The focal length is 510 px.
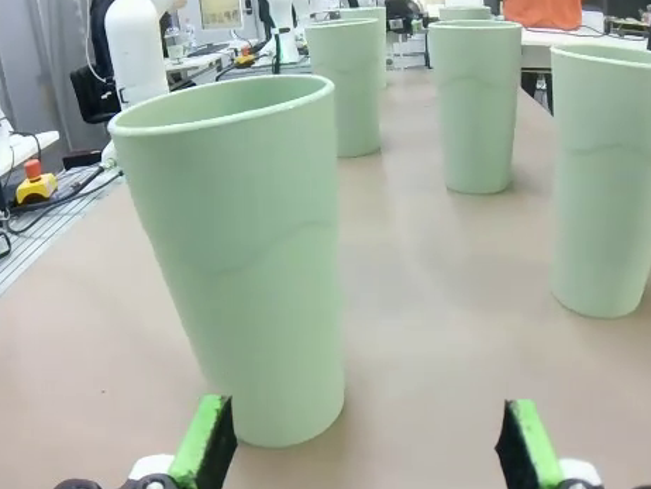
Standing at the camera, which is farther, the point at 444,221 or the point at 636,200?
the point at 444,221

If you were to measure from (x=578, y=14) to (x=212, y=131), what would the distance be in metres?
2.57

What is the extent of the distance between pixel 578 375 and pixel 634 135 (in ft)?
0.45

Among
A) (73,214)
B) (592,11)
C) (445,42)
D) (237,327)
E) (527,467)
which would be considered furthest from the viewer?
(592,11)

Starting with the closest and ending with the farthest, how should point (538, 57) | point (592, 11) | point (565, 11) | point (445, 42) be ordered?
point (445, 42)
point (538, 57)
point (565, 11)
point (592, 11)

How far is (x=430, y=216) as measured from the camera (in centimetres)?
45.3

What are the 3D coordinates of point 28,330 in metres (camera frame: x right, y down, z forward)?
(-0.236, 0.067, 0.352)

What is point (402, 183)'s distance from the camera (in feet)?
1.73

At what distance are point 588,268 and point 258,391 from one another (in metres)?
0.21

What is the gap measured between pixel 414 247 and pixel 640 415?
224 millimetres

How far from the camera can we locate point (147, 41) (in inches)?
36.65

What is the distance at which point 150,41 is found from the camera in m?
0.94

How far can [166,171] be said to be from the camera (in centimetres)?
16.3

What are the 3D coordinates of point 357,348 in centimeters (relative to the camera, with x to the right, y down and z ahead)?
(1.9, 6.3, 30.3)

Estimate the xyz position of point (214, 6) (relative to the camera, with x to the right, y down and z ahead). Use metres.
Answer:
(-0.750, -1.612, 3.120)

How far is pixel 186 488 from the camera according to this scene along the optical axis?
0.10m

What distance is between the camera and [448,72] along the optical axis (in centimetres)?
43.2

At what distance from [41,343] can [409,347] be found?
26.6 centimetres

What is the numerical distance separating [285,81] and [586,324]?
9.23 inches

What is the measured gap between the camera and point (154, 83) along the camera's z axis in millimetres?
986

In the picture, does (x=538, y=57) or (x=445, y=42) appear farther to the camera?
(x=538, y=57)

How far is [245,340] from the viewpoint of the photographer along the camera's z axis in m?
0.20
